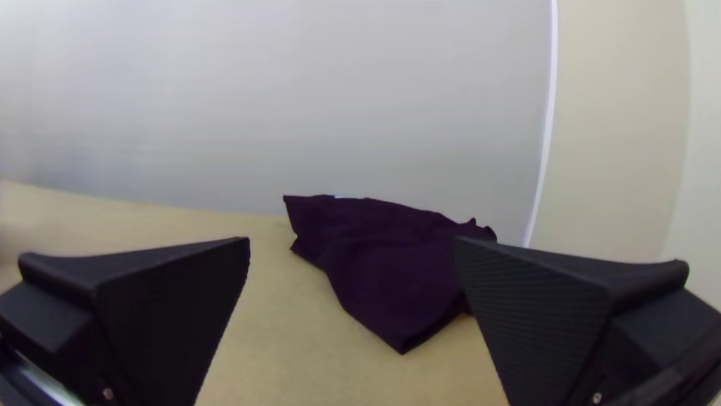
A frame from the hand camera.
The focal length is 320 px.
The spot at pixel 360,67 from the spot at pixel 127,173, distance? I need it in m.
About 0.572 m
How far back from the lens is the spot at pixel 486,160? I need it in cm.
About 67.2 cm
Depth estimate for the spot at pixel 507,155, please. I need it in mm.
About 676 mm
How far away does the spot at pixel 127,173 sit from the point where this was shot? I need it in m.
About 0.579 m
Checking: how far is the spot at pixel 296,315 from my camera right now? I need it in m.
About 0.307 m
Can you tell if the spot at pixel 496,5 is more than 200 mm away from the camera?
Yes
